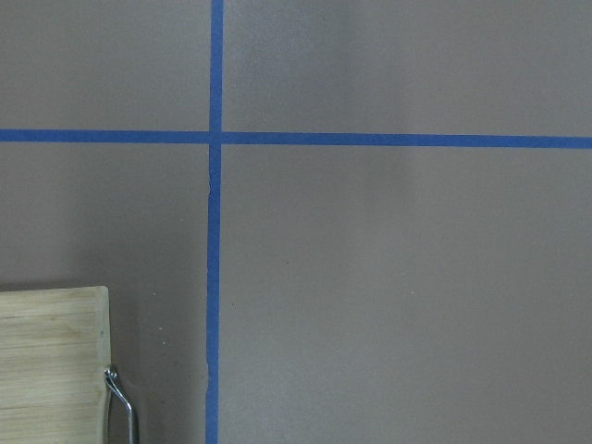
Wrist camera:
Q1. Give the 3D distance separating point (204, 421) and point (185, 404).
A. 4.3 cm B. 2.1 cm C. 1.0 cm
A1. B.

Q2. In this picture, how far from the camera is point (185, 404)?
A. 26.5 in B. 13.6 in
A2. B.

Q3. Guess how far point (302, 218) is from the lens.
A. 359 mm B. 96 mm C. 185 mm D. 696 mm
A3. A.

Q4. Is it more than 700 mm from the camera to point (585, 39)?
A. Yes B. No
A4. B.

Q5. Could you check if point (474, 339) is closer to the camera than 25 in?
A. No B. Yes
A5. B.

